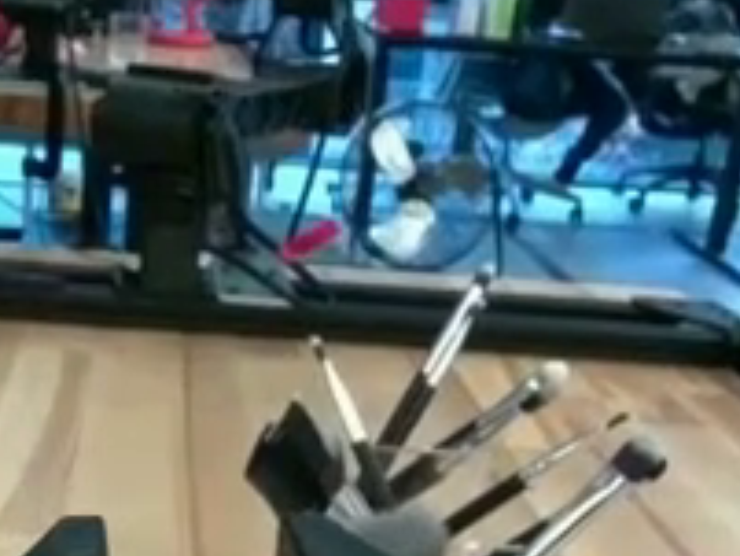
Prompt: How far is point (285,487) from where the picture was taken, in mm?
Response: 292 mm

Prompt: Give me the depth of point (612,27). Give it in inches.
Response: 169.1 in

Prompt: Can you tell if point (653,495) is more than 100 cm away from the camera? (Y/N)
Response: N

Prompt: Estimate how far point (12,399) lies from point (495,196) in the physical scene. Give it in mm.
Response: 3745 mm

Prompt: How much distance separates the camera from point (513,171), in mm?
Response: 4656 mm

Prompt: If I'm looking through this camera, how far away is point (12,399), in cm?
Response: 61.0 cm

